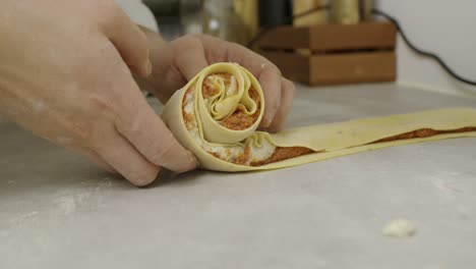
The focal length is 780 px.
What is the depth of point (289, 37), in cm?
127.2
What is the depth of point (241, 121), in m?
0.641
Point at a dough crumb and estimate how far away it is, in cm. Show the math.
Pixel: (399, 228)
Endpoints: (381, 230), (414, 227)
Apparent span = sqrt((414 - 381)^2 + (230 - 227)^2) = 33 px
Physical span ≈ 2.2 cm
Distance = focal length * physical span / apparent span = 780 * 2.2 / 33 = 52.0 cm
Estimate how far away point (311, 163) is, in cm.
66.4
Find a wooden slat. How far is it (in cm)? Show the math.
Pixel: (332, 37)
Endpoints: (258, 40), (396, 35)
Apparent span = sqrt((396 - 258)^2 + (40 - 35)^2) = 138 px
Physical span ≈ 20.9 cm
Distance = focal length * physical span / apparent span = 780 * 20.9 / 138 = 118.1 cm
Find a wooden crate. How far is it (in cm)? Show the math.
Pixel: (333, 52)
Endpoints: (256, 49), (395, 54)
Apparent span = sqrt((395 - 256)^2 + (54 - 49)^2) = 139 px
Physical span ≈ 21.2 cm
Distance = focal length * physical span / apparent span = 780 * 21.2 / 139 = 119.0 cm
